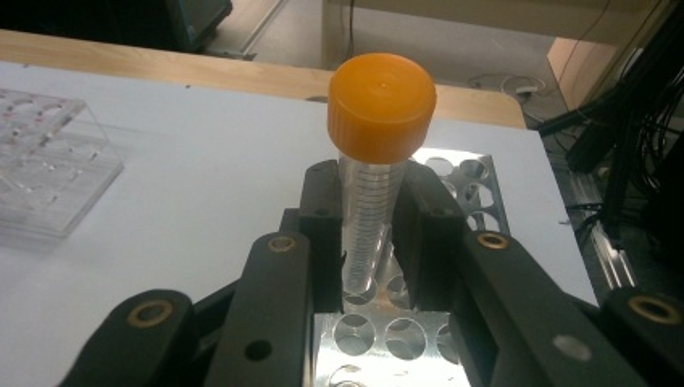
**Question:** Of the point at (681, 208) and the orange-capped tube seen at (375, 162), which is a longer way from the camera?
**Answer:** point at (681, 208)

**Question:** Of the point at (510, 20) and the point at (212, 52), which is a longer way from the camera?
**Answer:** point at (212, 52)

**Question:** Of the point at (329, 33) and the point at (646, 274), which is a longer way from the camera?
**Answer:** point at (329, 33)

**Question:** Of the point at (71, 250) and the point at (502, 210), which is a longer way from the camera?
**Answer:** point at (71, 250)

